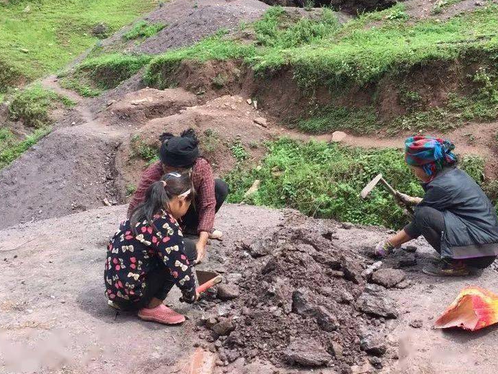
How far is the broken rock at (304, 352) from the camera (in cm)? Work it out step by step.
Opposite edges: (283, 353), (330, 356)
Real span ≈ 31.7 cm
Span in pixels = √((330 - 283)² + (356 - 353)²) = 47 px
Focal length ≈ 570 px
Distance from the camera = focal length · real span / span in pixels = 570 · 31.7 / 47 = 384.4 cm
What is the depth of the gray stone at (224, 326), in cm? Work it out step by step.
Opposite edges: (213, 335), (233, 320)
Real span ≈ 17.7 cm
Span in pixels = √((233 - 213)² + (335 - 320)²) = 25 px
Distance from the camera = focal length · real span / span in pixels = 570 · 17.7 / 25 = 403.6 cm
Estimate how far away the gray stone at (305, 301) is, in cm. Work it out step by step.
Opposite edges: (304, 288), (304, 314)
Real span ≈ 19.6 cm
Span in pixels = 314 - 288 = 26 px
Distance from the camera = focal length · real span / span in pixels = 570 · 19.6 / 26 = 429.7 cm
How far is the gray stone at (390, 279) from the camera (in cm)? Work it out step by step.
Opposite edges: (370, 278), (405, 278)
Real span ≈ 29.8 cm
Span in pixels = 405 - 370 = 35 px
Distance from the camera = focal length · real span / span in pixels = 570 · 29.8 / 35 = 485.3 cm
